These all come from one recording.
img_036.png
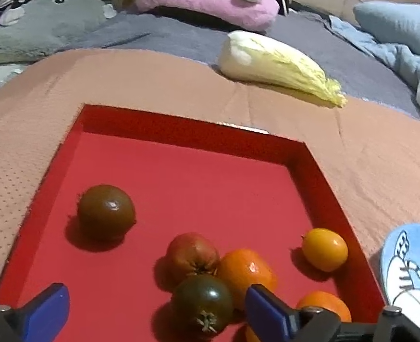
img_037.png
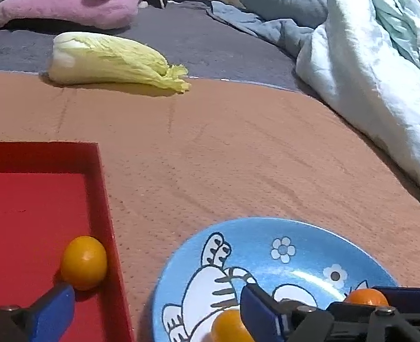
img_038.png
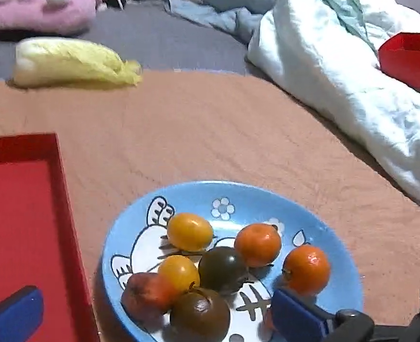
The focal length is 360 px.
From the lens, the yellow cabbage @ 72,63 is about 52 centimeters away.
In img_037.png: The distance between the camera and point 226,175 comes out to 37 centimeters.
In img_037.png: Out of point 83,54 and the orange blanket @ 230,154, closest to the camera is the orange blanket @ 230,154.
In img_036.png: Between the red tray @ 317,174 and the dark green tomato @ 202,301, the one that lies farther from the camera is the red tray.
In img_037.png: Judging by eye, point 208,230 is 27 centimeters from the camera.
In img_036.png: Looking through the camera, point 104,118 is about 35 centimeters away.
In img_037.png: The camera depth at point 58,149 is 31 centimeters.
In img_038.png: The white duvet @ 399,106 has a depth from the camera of 50 centimeters.
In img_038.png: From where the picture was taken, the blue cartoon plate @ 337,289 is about 27 centimeters away.
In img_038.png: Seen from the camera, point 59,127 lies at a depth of 42 centimeters.
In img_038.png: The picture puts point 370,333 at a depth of 8 centimeters.
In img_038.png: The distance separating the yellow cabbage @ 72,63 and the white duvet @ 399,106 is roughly 51 centimeters.
